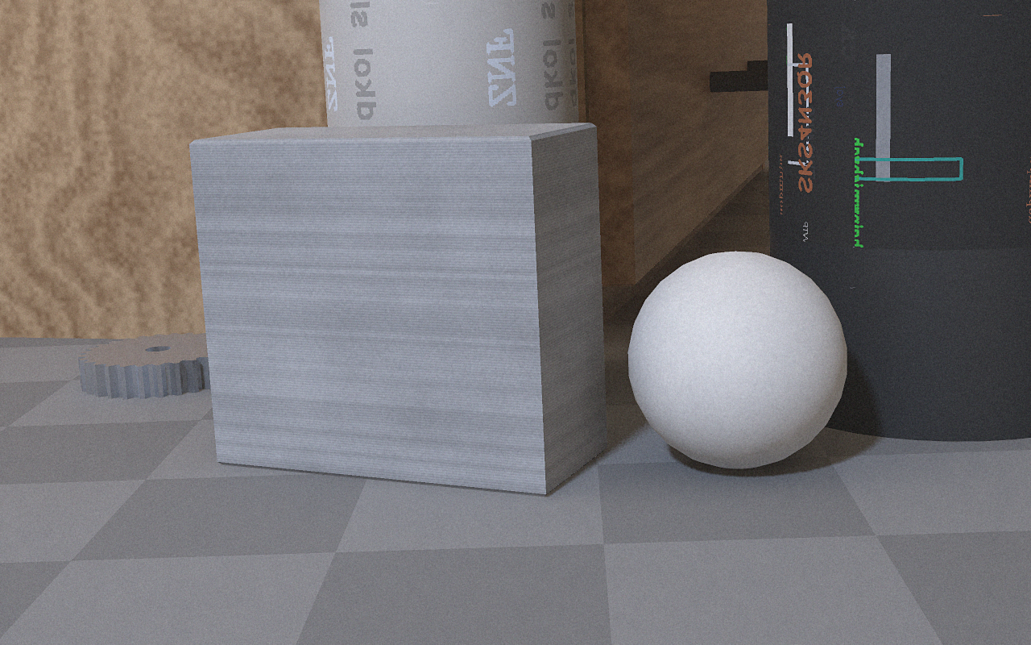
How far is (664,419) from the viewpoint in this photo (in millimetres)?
279

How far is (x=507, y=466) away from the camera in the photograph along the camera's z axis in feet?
0.917

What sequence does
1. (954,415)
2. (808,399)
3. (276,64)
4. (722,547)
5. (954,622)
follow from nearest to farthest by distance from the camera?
(954,622), (722,547), (808,399), (954,415), (276,64)

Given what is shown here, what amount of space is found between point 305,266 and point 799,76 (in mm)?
111

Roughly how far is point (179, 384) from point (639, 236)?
0.138m

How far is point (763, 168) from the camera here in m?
0.855

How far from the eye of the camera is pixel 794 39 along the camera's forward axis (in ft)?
1.012

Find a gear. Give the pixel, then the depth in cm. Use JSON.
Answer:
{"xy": [146, 367], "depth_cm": 37.0}

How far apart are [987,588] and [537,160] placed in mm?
107

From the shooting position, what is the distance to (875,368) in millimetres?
305

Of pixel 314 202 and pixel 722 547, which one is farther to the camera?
pixel 314 202

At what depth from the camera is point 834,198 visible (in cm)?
30.5

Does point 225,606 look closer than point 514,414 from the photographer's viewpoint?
Yes

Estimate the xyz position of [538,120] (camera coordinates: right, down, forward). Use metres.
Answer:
(0.005, -0.046, 0.330)

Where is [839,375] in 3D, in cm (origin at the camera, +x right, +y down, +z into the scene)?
(6.2, 1.0, 27.8)

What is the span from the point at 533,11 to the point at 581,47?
0.256 ft

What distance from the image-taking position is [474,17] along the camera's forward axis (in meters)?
0.318

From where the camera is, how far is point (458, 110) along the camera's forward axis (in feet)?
1.055
